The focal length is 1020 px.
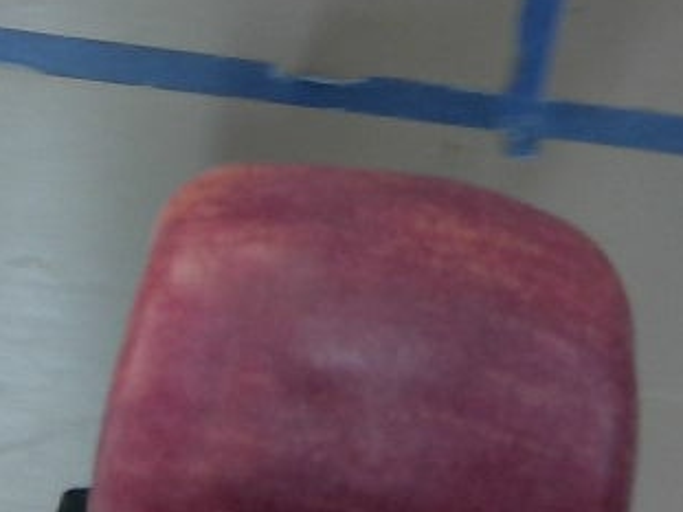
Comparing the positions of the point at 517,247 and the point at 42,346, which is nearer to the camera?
the point at 517,247

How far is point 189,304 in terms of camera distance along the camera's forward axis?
126 millimetres

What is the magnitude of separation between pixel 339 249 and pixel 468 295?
1.7cm

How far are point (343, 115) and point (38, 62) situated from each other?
7.8cm

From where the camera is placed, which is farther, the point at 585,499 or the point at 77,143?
the point at 77,143

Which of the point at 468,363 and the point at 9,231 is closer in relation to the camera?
the point at 468,363

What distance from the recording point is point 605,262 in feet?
0.47

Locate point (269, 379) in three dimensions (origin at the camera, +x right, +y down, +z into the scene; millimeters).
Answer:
(-9, 15, 124)

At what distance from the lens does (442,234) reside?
132 millimetres

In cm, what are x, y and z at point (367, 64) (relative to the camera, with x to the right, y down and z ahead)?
(0.7, -4.8, 25.4)

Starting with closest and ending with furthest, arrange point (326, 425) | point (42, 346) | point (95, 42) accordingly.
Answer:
1. point (326, 425)
2. point (95, 42)
3. point (42, 346)

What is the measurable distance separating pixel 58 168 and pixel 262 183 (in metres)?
0.14

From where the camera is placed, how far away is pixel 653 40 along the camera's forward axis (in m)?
0.26

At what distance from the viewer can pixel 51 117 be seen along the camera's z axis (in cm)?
25.0

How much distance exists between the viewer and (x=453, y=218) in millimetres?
134

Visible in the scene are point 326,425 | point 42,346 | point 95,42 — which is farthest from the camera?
point 42,346

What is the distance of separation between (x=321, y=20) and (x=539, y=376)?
0.472 feet

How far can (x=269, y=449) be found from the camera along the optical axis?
0.410 ft

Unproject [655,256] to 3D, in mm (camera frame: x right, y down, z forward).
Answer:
(83, 0, 280)

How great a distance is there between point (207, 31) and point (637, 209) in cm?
12.2

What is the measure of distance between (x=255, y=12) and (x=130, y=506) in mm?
149

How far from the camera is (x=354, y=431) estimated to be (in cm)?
12.5

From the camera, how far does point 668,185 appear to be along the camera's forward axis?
273mm
